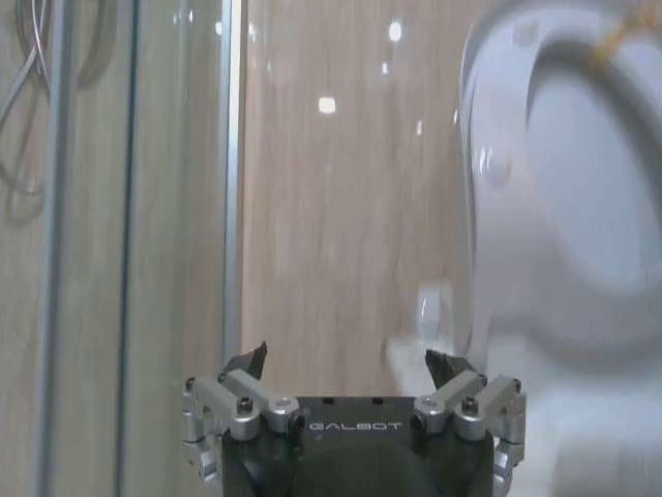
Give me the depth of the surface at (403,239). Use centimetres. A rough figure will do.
roughly 80cm

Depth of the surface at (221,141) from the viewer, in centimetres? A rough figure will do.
roughly 78cm

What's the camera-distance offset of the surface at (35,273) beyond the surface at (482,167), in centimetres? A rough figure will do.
roughly 33cm

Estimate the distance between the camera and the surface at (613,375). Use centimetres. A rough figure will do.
roughly 45cm

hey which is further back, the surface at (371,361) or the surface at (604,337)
the surface at (371,361)

